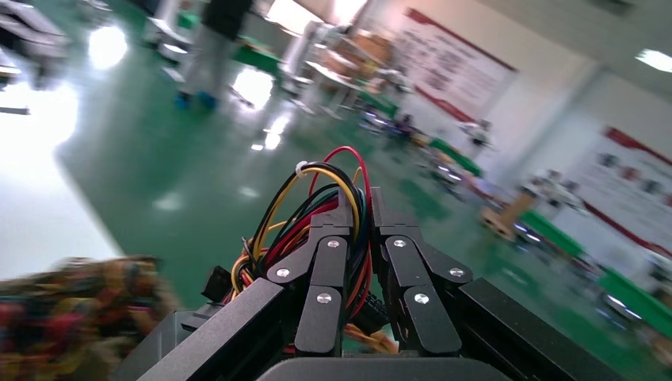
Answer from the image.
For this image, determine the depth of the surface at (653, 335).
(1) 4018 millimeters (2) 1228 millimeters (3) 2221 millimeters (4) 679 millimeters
1
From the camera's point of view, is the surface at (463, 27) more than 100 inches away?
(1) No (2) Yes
2
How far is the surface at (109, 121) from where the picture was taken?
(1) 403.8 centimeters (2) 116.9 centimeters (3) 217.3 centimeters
3
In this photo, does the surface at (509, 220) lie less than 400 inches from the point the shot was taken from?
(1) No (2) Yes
2
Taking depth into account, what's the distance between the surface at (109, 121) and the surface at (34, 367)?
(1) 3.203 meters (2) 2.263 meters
2
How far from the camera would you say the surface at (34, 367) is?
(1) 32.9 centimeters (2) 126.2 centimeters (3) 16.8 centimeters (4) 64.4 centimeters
1
